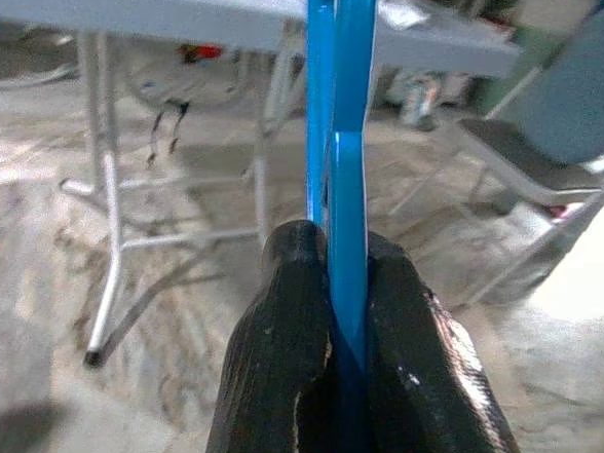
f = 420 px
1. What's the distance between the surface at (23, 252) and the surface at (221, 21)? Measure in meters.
0.832 meters
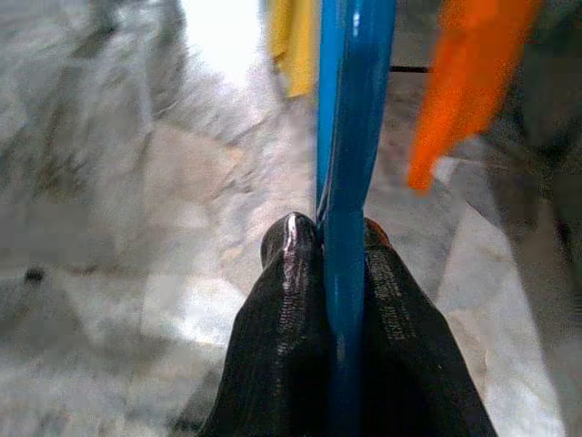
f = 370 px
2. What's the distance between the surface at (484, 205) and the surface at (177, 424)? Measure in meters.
0.815 meters
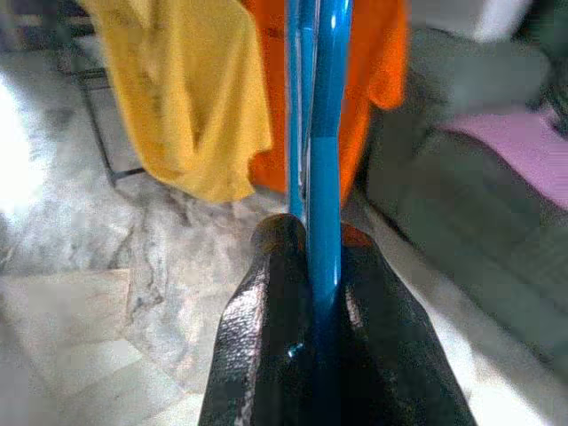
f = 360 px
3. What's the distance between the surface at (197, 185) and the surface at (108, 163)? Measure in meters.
0.395 meters
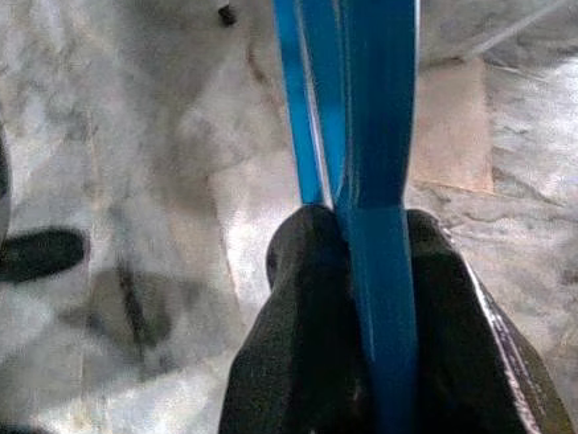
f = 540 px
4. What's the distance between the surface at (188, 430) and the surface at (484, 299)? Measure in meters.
0.713 meters
